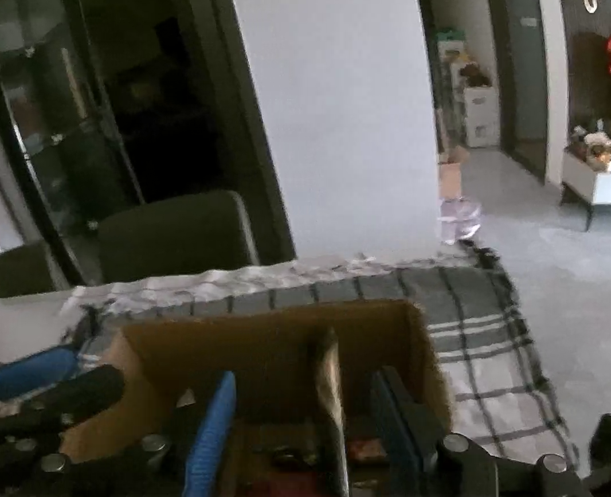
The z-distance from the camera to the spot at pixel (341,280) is 0.5 metres.
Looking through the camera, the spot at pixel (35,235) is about 1.6 metres away.
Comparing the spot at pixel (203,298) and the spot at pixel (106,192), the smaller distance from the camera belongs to the spot at pixel (203,298).
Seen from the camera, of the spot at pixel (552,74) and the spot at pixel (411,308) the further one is the spot at pixel (552,74).
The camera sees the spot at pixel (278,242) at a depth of 1.5 metres.
